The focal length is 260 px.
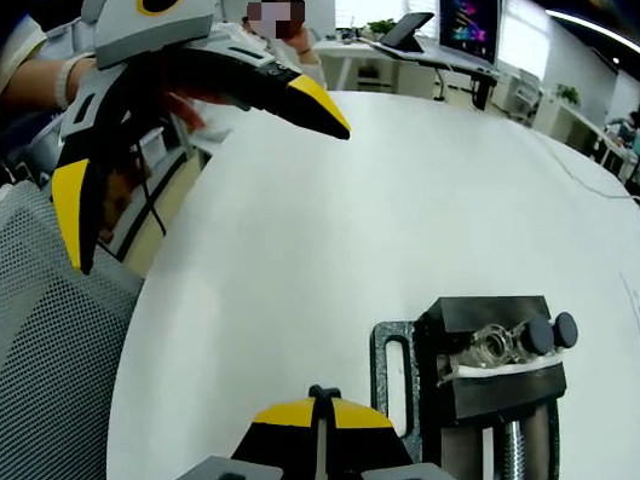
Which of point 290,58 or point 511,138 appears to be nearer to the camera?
point 511,138

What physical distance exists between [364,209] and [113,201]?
5.069ft

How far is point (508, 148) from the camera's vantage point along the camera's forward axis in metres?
0.338

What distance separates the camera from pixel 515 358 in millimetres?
83

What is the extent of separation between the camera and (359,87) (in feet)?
9.779

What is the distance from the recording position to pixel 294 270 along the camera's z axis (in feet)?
0.588

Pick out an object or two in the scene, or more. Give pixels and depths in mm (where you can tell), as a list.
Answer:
- mesh chair (19, 370)
- vise (496, 362): 84 mm

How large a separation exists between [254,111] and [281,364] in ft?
1.393

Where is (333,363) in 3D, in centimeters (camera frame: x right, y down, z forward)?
(0.8, 7.0, 13.4)

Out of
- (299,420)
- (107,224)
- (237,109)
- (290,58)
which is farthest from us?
(107,224)

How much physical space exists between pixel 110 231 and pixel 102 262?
1.381 metres

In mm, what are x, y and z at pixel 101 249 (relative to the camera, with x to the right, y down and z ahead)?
(-178, 0, 154)

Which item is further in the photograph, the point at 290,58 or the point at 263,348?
the point at 290,58

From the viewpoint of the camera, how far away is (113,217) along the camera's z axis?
3.703 feet

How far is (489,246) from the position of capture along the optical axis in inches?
7.51

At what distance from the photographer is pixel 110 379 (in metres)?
0.136

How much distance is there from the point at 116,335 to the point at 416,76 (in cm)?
311.9

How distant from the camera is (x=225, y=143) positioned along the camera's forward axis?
331 millimetres
